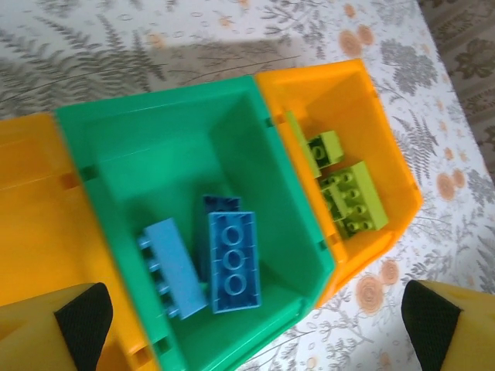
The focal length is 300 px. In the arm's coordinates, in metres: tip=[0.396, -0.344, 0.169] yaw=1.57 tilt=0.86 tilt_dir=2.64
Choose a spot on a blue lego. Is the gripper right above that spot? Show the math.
Blue lego: at (172, 272)
Spot straight below the gripper: (169, 284)
Error right in the picture ≈ 0.002 m
Error up in the picture ≈ 0.007 m
Picture right, in the arm's axes = (cos(yaw), sin(yaw)) = (cos(1.57), sin(1.57)) = (0.001, 1.000)
Picture up, in the arm's axes = (-sin(yaw), cos(yaw)) = (-1.000, 0.001)
Move = error right × picture right + error up × picture up = 0.002 × (0.001, 1.000) + 0.007 × (-1.000, 0.001) = (-0.007, 0.002) m
Goal = tip + move = (0.396, -0.344) + (-0.007, 0.002) = (0.389, -0.342) m
Distance to move = √((-0.007)² + 0.002²) = 0.007 m
Lined up (within 0.02 m)? 0.007 < 0.02, so yes
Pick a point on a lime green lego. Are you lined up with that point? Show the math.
Lime green lego: at (326, 147)
Spot straight below the gripper: (169, 284)
Error right in the picture ≈ 0.139 m
Error up in the picture ≈ 0.118 m
Picture right, in the arm's axes = (cos(yaw), sin(yaw)) = (cos(1.57), sin(1.57)) = (0.001, 1.000)
Picture up, in the arm's axes = (-sin(yaw), cos(yaw)) = (-1.000, 0.001)
Move = error right × picture right + error up × picture up = 0.139 × (0.001, 1.000) + 0.118 × (-1.000, 0.001) = (-0.118, 0.139) m
Goal = tip + move = (0.396, -0.344) + (-0.118, 0.139) = (0.278, -0.205) m
Distance to move = √((-0.118)² + 0.139²) = 0.182 m
Lined up (within 0.02 m)? 0.182 ≥ 0.02, so no
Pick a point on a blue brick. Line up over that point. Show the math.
Blue brick: at (234, 274)
Spot straight below the gripper: (169, 284)
Error right in the picture ≈ 0.039 m
Error up in the picture ≈ 0.005 m
Picture right, in the arm's axes = (cos(yaw), sin(yaw)) = (cos(1.57), sin(1.57)) = (0.001, 1.000)
Picture up, in the arm's axes = (-sin(yaw), cos(yaw)) = (-1.000, 0.001)
Move = error right × picture right + error up × picture up = 0.039 × (0.001, 1.000) + 0.005 × (-1.000, 0.001) = (-0.005, 0.039) m
Goal = tip + move = (0.396, -0.344) + (-0.005, 0.039) = (0.391, -0.305) m
Distance to move = √((-0.005)² + 0.039²) = 0.039 m
Lined up to begin with (within 0.02 m)? 0.039 ≥ 0.02, so no
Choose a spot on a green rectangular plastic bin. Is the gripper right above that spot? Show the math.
Green rectangular plastic bin: at (151, 151)
Spot straight below the gripper: (169, 284)
Error right in the picture ≈ -0.012 m
Error up in the picture ≈ 0.099 m
Picture right, in the arm's axes = (cos(yaw), sin(yaw)) = (cos(1.57), sin(1.57)) = (0.001, 1.000)
Picture up, in the arm's axes = (-sin(yaw), cos(yaw)) = (-1.000, 0.001)
Move = error right × picture right + error up × picture up = -0.012 × (0.001, 1.000) + 0.099 × (-1.000, 0.001) = (-0.099, -0.012) m
Goal = tip + move = (0.396, -0.344) + (-0.099, -0.012) = (0.297, -0.356) m
Distance to move = √((-0.099)² + (-0.012)²) = 0.100 m
Lined up (within 0.02 m)? 0.100 ≥ 0.02, so no
